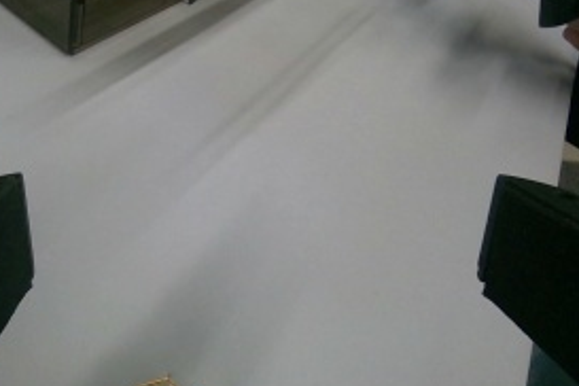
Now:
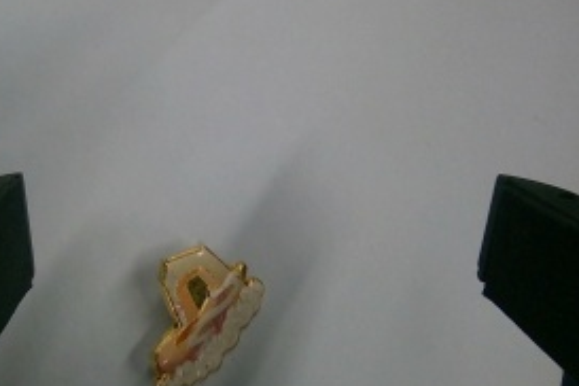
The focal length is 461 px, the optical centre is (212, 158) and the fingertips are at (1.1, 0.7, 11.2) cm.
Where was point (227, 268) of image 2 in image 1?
out of view
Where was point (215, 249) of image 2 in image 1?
[178, 381]
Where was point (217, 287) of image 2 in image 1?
out of view
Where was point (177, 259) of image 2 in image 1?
out of view
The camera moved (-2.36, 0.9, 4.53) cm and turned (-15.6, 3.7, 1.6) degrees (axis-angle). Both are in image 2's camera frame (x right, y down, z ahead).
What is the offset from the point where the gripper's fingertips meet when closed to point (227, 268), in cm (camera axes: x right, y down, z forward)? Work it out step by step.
In image 1: out of view, so can't triangulate
Depth: about 12.4 cm
Right of the camera = (x - centre x) * depth / focal length = (227 - 212) * 12.4 / 461 = 0.4 cm
Down from the camera = (y - centre y) * depth / focal length = (268 - 158) * 12.4 / 461 = 3.0 cm
From the fingertips = (right, down, depth) - fingertips = (0.4, 3.0, 12.4) - (1.1, 0.7, 11.2) = (-0.7, 2.3, 1.2) cm
If I closed now, would that point be between the fingertips? no
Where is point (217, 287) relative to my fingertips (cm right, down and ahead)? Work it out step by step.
In image 1: out of view, so can't triangulate
Depth: about 11.8 cm
Right of the camera = (x - centre x) * depth / focal length = (217 - 212) * 11.8 / 461 = 0.1 cm
Down from the camera = (y - centre y) * depth / focal length = (287 - 158) * 11.8 / 461 = 3.3 cm
From the fingertips = (right, down, depth) - fingertips = (0.1, 3.3, 11.8) - (1.1, 0.7, 11.2) = (-1.0, 2.6, 0.6) cm
If I closed now, would that point be between the fingertips? no
